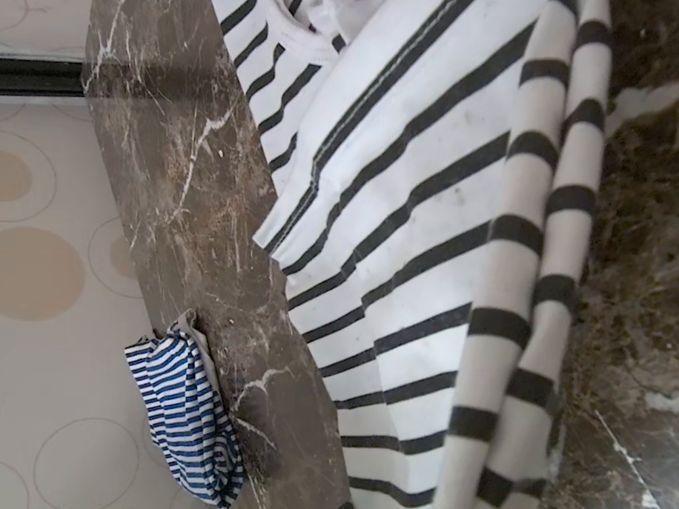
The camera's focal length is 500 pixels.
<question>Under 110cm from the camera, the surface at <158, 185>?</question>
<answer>Yes</answer>
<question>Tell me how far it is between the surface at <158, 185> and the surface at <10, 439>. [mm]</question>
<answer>350mm</answer>
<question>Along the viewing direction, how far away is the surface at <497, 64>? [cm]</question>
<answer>13.4cm</answer>
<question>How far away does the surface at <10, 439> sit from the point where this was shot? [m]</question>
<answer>0.630m</answer>
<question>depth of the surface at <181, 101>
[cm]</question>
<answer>40.8cm</answer>
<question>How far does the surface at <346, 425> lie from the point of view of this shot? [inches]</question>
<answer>10.2in</answer>
